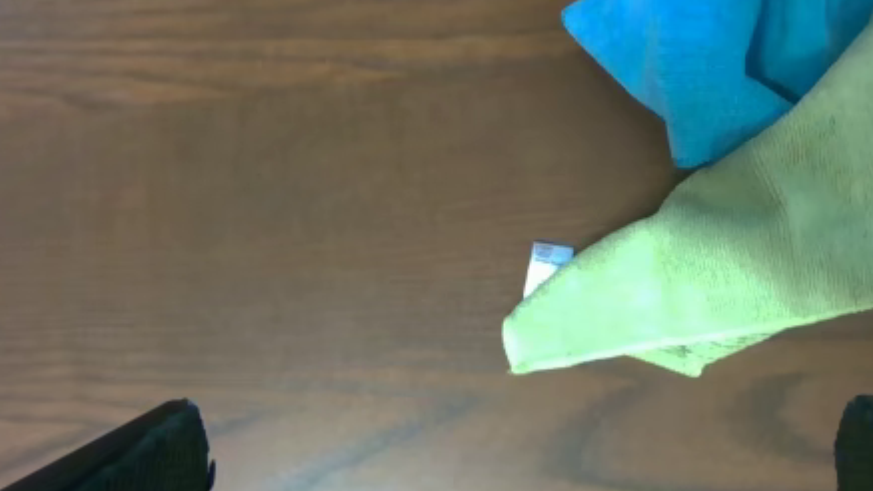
**Question:** what's the forward distance to the tag from the fingertips along the gripper's pointing direction
Use cm. A rough figure will do.
**Answer:** About 23 cm along the axis.

**Question:** In which direction and by how much should the end effector translate sideways to align with the tag? Use cm. A rough figure will do.
**Answer:** 2 cm right to line up with the tag.

